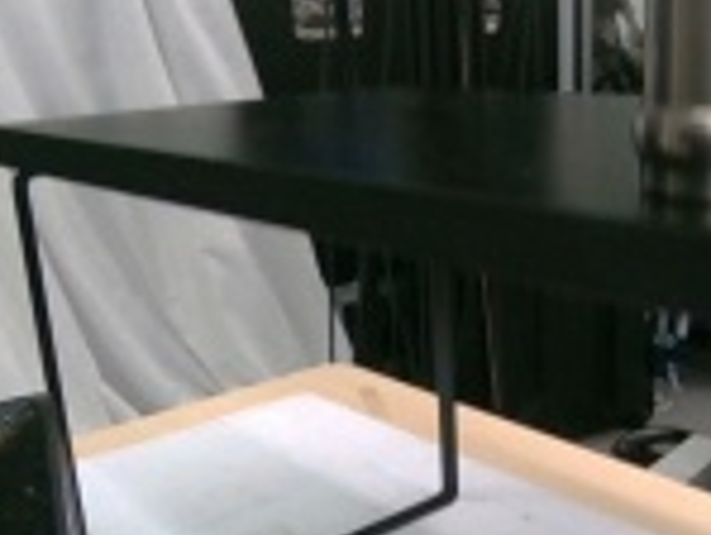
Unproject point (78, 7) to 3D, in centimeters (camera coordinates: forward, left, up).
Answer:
(198.3, 49.0, 46.2)

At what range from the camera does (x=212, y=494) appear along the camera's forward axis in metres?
0.582

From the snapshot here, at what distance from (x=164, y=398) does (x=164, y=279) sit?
23.0 centimetres

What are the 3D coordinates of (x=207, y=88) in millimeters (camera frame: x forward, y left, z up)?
(2060, 274, 336)

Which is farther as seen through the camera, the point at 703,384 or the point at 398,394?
the point at 703,384

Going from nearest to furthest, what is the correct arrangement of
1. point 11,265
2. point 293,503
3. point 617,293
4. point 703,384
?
point 617,293
point 293,503
point 11,265
point 703,384

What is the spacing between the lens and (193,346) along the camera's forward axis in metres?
2.070

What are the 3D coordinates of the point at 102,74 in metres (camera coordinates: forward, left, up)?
(2.008, 0.457, 0.349)

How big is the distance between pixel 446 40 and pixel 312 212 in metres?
1.372

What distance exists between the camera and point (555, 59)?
2.646 m

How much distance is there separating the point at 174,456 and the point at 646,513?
286mm

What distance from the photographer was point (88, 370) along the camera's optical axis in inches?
77.58

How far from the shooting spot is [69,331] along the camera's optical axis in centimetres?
194.1

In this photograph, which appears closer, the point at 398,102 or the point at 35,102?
the point at 398,102

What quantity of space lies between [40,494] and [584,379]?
219.5 centimetres

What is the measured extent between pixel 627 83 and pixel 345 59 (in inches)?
36.21

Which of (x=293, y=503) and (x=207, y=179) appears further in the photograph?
(x=293, y=503)

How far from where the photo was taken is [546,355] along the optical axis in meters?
2.131

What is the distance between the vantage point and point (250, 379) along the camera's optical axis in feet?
6.945

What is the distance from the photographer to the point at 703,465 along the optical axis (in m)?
1.779

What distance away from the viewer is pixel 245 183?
0.878 ft

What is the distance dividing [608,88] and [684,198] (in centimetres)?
272.2

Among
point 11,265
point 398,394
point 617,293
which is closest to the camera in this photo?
point 617,293
